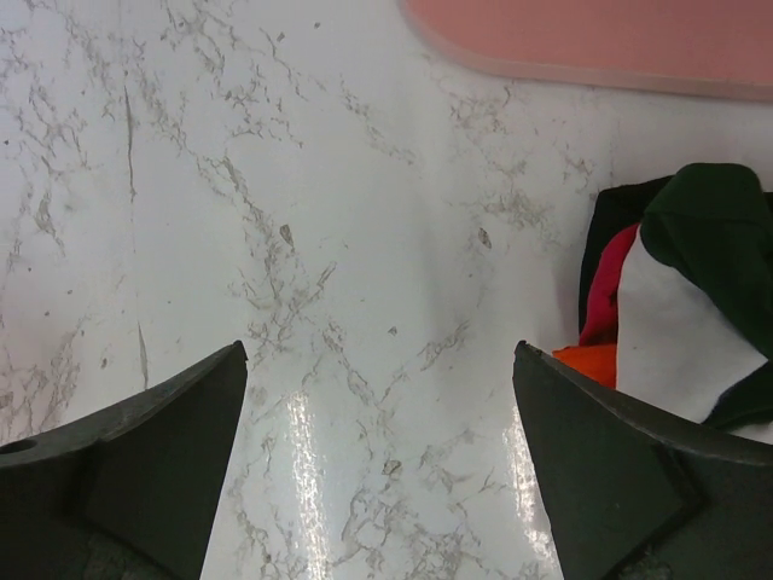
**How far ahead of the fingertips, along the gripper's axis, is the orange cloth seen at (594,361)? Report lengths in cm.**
about 4.0 cm

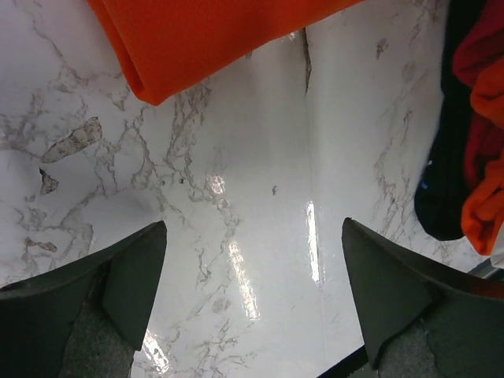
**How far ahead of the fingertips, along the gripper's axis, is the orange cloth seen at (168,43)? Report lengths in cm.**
about 1.7 cm

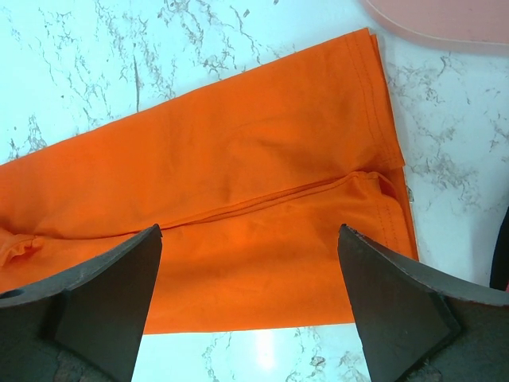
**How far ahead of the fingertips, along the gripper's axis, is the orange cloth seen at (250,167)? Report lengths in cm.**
about 10.5 cm

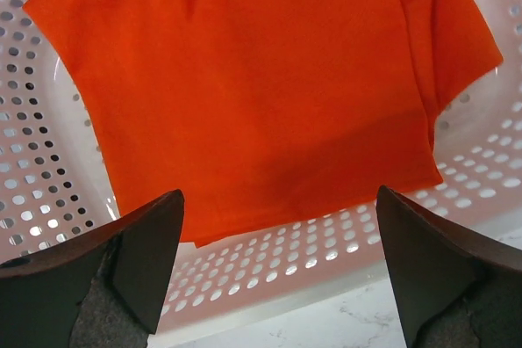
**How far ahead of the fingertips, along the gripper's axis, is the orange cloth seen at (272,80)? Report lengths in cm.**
about 9.5 cm

